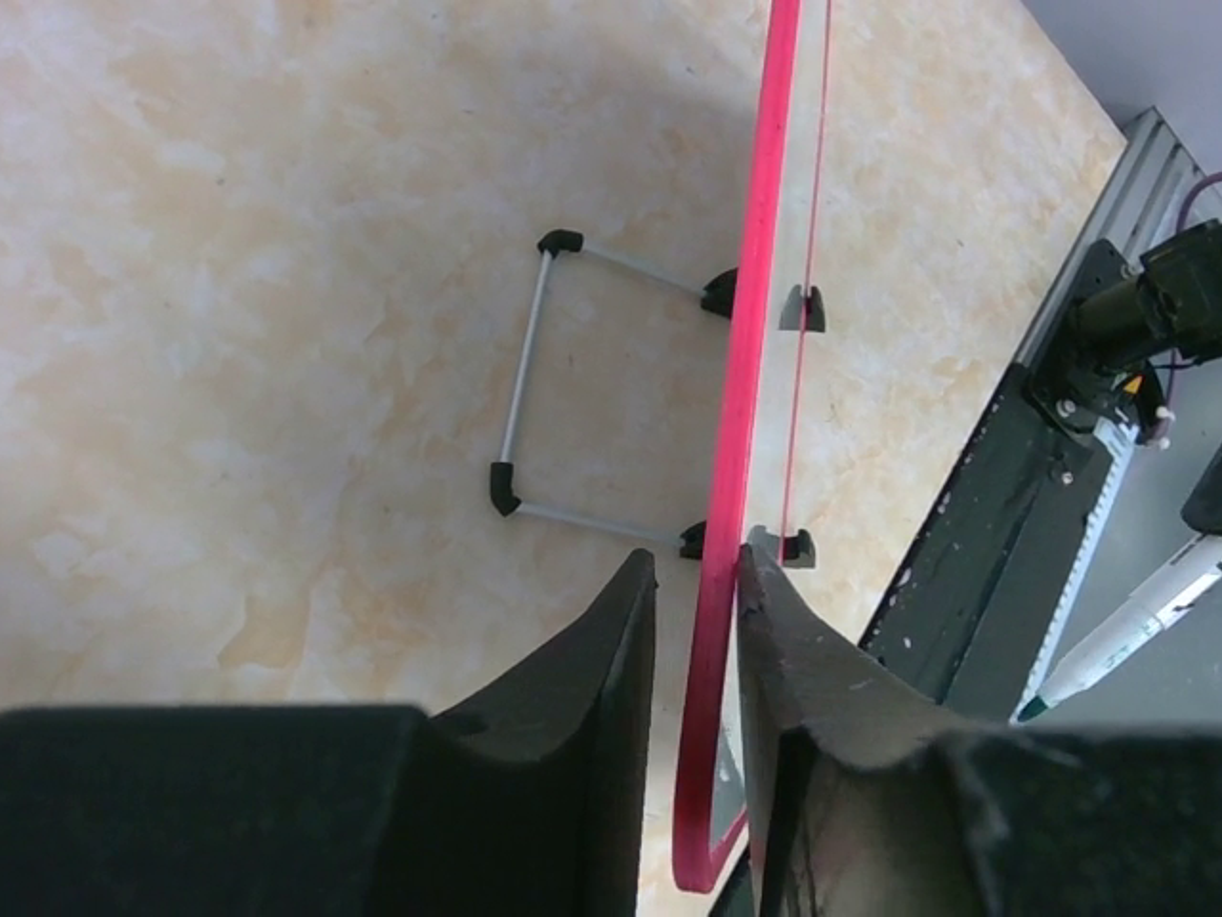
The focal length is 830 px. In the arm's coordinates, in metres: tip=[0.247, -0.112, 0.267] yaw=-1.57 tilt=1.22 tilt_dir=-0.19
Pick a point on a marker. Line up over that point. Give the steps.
Marker: pixel (1209, 558)
Where the gripper would land: (443, 655)
Offset right in the picture: about 0.103 m
Offset up in the picture: about 0.005 m
Picture right, in the arm's axes = (cos(yaw), sin(yaw)) = (cos(-1.57), sin(-1.57)) = (0.001, -1.000)
Picture up, in the arm's axes = (-sin(yaw), cos(yaw)) = (1.000, 0.001)
Move = offset right * picture right + offset up * picture up = 0.103 * (0.001, -1.000) + 0.005 * (1.000, 0.001) = (0.005, -0.103) m
Target = tip + move = (0.247, -0.112) + (0.005, -0.103) = (0.252, -0.215) m
Length of the move = sqrt(0.005^2 + (-0.103)^2) = 0.103 m
Lined up to begin with (within 0.02 m)? 0.103 >= 0.02, so no
